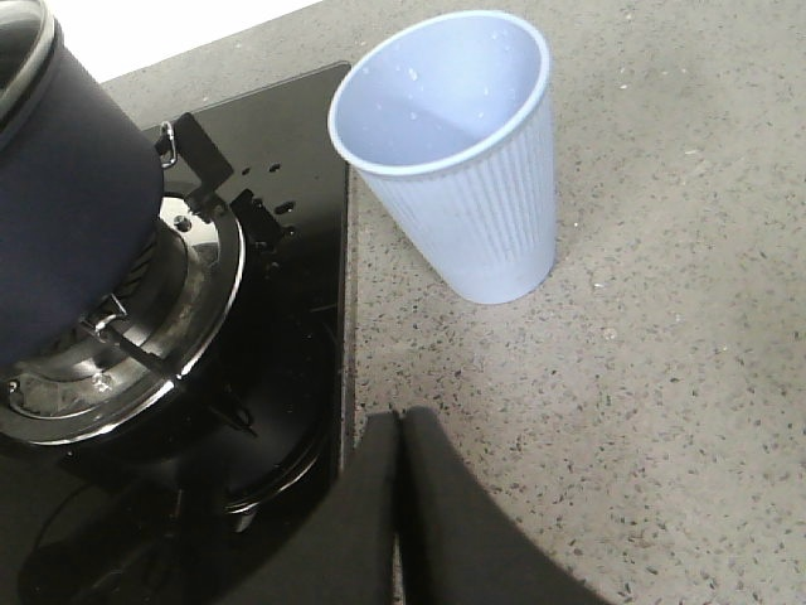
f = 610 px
The correct sideways move for the gripper to line up with the pot located at x=79, y=169 is to the left.
To avoid the cup, the gripper should sidestep left.
